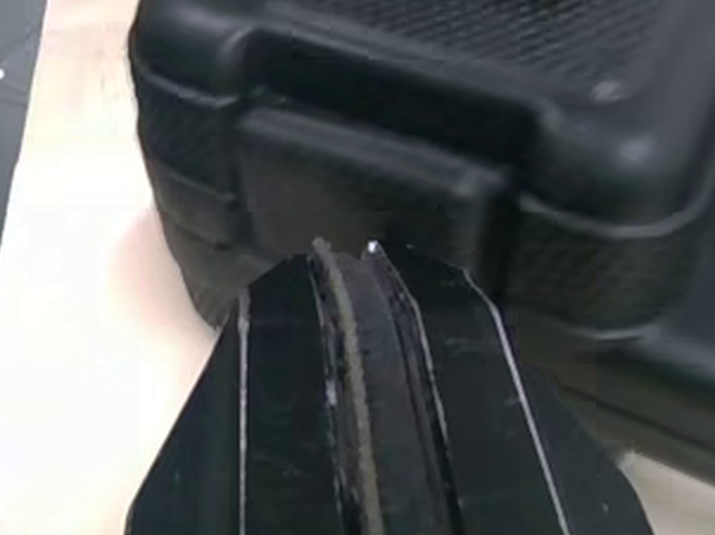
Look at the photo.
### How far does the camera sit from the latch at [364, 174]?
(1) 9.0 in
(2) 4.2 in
(2)

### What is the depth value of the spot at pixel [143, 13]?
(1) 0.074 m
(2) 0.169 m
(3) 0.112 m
(3)

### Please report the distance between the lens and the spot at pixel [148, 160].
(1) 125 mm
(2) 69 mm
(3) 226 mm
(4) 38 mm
(1)

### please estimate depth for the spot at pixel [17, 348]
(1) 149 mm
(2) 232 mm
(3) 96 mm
(1)

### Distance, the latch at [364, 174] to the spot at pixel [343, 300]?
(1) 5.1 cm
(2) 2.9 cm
(2)

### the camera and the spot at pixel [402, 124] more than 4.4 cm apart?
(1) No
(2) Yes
(2)

